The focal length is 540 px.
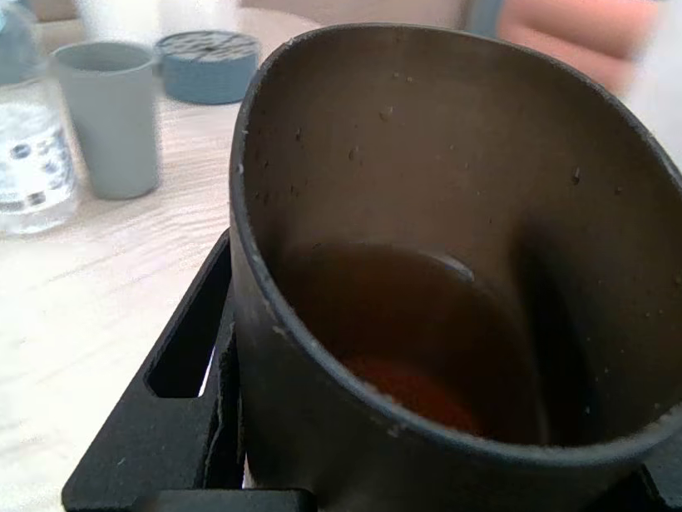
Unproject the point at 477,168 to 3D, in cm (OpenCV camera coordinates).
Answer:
(2.9, -1.9, 11.6)

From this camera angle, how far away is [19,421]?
0.294 m

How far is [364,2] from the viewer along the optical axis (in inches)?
47.70

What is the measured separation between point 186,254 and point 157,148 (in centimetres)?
12.1

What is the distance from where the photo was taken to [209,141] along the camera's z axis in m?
0.584

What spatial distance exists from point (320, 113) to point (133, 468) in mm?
69

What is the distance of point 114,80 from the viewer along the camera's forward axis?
1.419 ft

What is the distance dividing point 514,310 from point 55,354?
307 millimetres

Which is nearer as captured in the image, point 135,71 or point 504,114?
point 504,114

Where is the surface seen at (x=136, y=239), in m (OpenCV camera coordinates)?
(-0.165, -0.014, 0.436)

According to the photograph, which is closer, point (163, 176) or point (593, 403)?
point (593, 403)

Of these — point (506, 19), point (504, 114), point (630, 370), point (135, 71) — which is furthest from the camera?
point (506, 19)

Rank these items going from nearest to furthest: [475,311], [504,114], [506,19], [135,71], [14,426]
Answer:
[504,114] < [475,311] < [14,426] < [135,71] < [506,19]

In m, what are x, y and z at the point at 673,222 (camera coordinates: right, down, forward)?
(0.051, -0.005, 0.082)

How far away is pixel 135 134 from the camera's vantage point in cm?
46.0

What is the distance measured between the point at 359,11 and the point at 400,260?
47.63 inches

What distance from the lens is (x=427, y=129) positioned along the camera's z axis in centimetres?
11.4

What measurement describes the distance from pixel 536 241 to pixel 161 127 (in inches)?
22.06

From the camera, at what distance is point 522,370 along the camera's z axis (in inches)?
4.66

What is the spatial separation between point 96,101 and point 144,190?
0.085m

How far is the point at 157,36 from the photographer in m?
0.704

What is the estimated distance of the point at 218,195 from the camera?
49.8cm

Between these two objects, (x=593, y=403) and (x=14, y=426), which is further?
(x=14, y=426)
